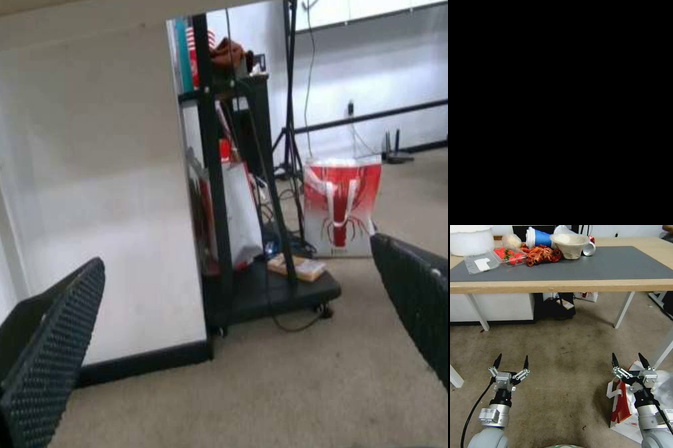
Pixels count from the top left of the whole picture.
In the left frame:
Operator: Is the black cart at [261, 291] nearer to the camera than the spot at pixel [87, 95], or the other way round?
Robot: The spot at pixel [87, 95], by the look of it.
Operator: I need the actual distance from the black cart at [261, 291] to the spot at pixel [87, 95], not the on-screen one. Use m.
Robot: It comes to 0.66 meters.
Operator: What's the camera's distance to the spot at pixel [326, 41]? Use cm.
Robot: It's roughly 280 centimeters from the lens.
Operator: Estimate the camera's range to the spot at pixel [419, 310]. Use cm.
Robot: Roughly 9 centimeters from the viewpoint.
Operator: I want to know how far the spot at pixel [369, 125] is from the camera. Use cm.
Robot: The depth is 296 centimeters.
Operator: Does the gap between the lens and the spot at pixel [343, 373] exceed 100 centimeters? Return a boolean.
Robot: false
